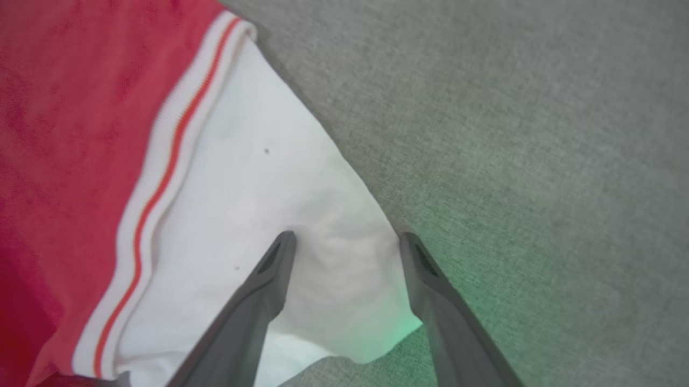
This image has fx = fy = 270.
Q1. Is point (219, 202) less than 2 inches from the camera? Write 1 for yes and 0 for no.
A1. 0

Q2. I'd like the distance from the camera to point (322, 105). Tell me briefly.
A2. Point (322, 105) has a depth from the camera of 4.0 inches.

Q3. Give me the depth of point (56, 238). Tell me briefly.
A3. The picture puts point (56, 238) at a depth of 4.1 inches.

